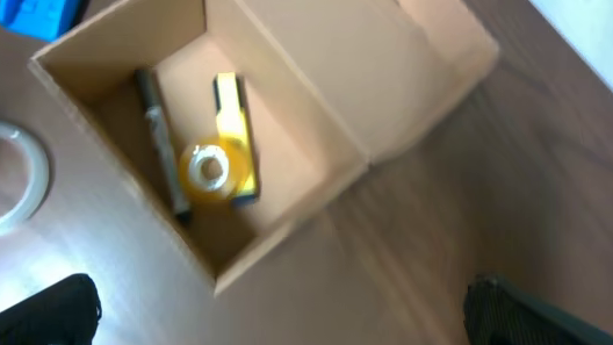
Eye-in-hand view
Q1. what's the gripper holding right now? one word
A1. Nothing

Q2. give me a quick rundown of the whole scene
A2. An open cardboard box sits on a dark, wood-look surface with a long dark item, a yellow and black item and an amber ring-shaped item inside. A pale ring lies to the left and part of something blue shows at the top left. Dark gripper tips are visible at the bottom corners, and the image is fairly blurry.

Q3. Of the surface at column 491, row 290 and the spot located at column 157, row 134, which has the smaller depth?
A3. the surface at column 491, row 290

Q4. Work out how far the spot located at column 304, row 86 is from the camera's viewpoint. No need to be exact.
A4. approximately 263 mm

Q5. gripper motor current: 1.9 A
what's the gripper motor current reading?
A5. 1.9 A

Q6. Now determine: the surface at column 487, row 272 or the surface at column 24, row 187, which is farther from the camera?
A6. the surface at column 487, row 272

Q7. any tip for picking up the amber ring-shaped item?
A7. Come in from above through the open top and grip it gently by its outer edge, without catching the items next to it.

Q8. What depth would a depth sensor at the camera report for the spot located at column 226, row 167? No need to be exact.
A8. approximately 303 mm

